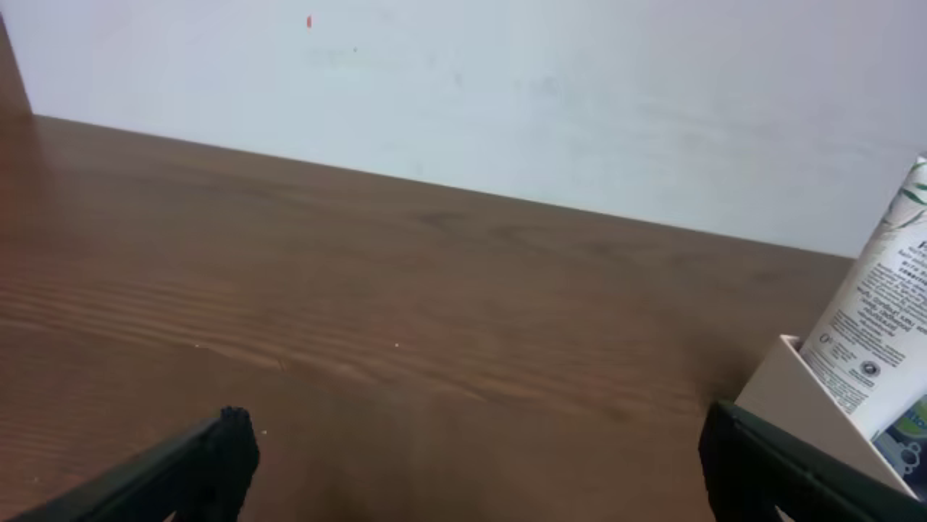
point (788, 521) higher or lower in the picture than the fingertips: lower
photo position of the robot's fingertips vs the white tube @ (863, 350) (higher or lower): lower
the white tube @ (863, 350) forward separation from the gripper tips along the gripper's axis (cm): 12.2
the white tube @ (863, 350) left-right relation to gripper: right
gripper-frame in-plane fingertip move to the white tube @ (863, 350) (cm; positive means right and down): (20.2, 7.2)
